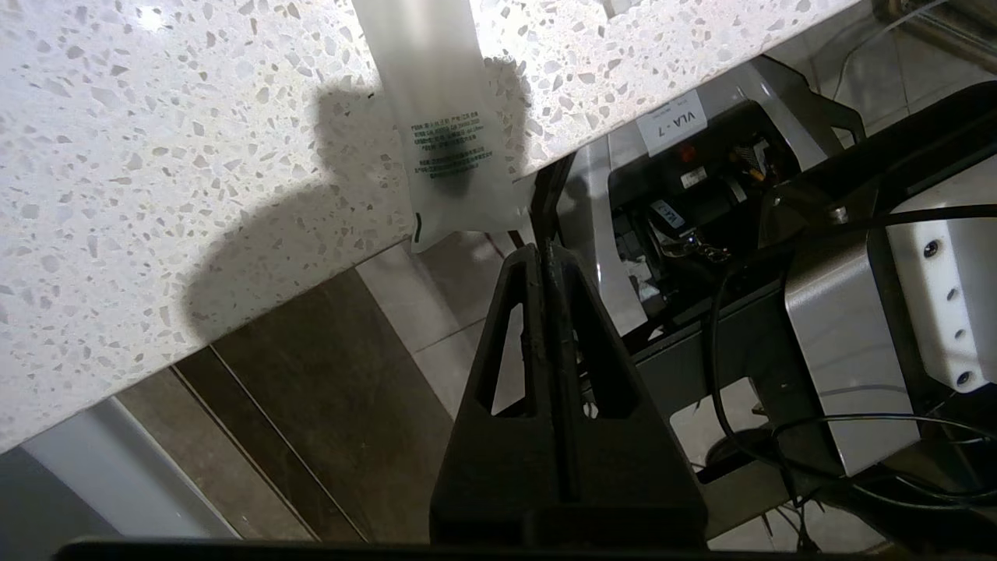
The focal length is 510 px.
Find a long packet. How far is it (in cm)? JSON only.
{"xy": [444, 132], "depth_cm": 15.1}
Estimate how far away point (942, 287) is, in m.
0.283
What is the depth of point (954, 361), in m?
0.299
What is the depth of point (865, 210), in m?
0.295
